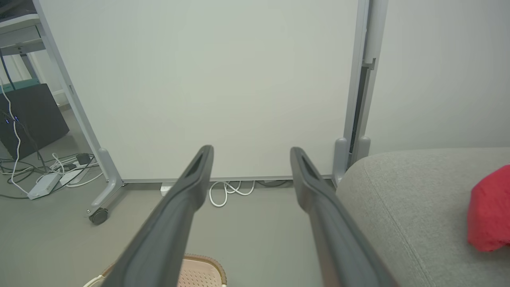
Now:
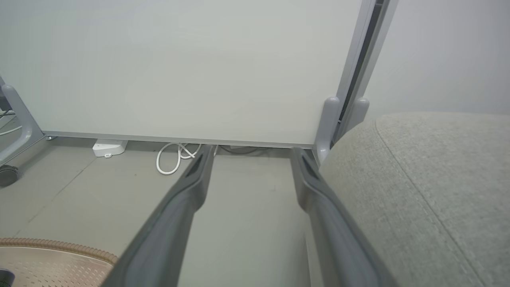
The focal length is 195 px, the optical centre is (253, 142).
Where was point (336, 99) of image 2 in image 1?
[344, 139]
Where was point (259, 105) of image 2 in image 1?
[286, 148]
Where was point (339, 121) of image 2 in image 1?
[349, 154]
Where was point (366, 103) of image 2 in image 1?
[368, 140]
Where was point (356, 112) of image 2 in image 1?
[361, 147]
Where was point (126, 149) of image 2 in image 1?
hidden
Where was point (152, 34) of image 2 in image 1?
[210, 109]
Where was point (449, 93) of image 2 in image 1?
[434, 125]
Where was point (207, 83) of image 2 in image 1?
[247, 137]
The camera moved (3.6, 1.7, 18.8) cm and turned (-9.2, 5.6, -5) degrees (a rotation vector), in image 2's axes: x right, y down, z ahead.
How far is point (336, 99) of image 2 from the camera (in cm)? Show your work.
In image 1: (344, 139)
Lens distortion: small
With the camera's turn undone = (344, 139) rotated by (9.2, -5.6, 5) degrees = (324, 115)
Disparity in y = 115 - 99 = 16 px
Pixels from centre = 115 - 142 = -27 px
Depth = (focal length * move down - pixels from centre * move ahead) / disparity = (195 * 1.7 - (-27) * 18.8) / 16 = (331.5 - (-507.6)) / 16 = 839.1 / 16 = 52.4 cm
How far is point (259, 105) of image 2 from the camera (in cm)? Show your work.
In image 1: (286, 148)
Lens distortion: small
With the camera's turn undone = (286, 148) rotated by (9.2, -5.6, 5) degrees = (268, 119)
Disparity in y = 119 - 105 = 14 px
Pixels from centre = 119 - 142 = -23 px
Depth = (focal length * move down - pixels from centre * move ahead) / disparity = (195 * 1.7 - (-23) * 18.8) / 14 = (331.5 - (-432.4)) / 14 = 763.9 / 14 = 54.6 cm
